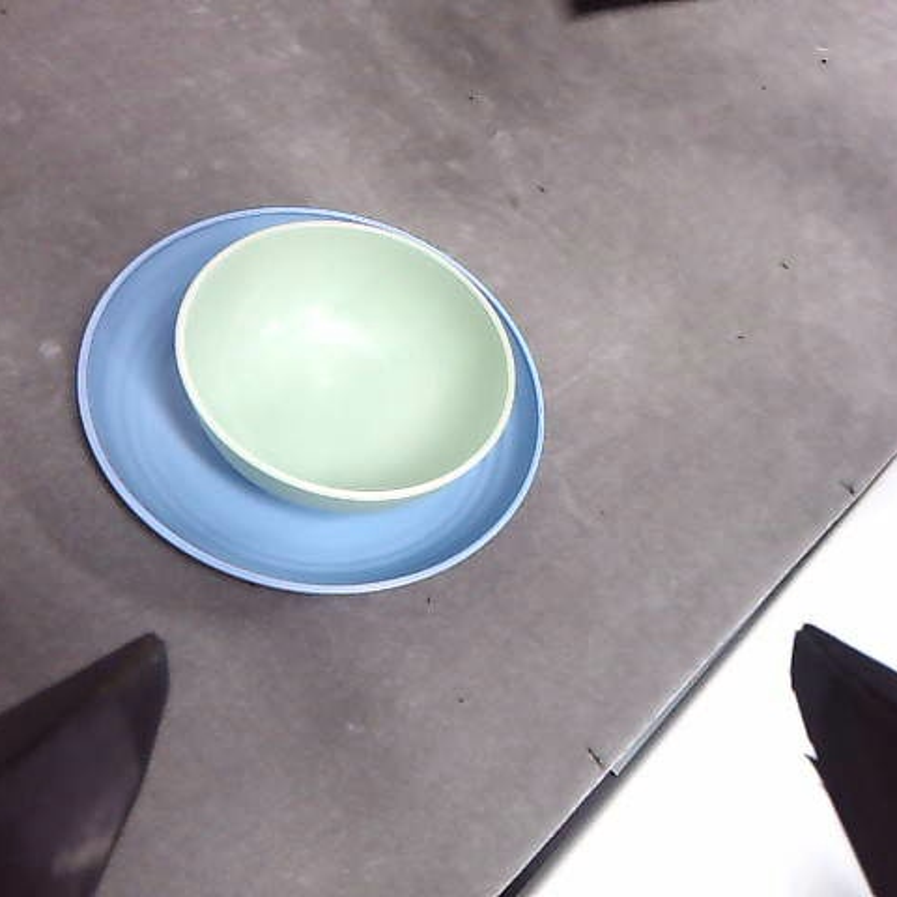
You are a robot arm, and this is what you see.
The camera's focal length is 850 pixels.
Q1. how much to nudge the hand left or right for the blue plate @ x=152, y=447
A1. Left 5.5 in.

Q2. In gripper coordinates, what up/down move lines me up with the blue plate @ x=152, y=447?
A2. Down 2.1 in.

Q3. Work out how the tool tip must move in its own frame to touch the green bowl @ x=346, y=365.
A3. Left 2.6 in, down 1.3 in, forward 11.3 in.

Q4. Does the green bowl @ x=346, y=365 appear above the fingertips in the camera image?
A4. Yes.

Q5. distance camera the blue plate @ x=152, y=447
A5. 14.1 in.

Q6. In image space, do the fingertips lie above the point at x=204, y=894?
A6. Yes.

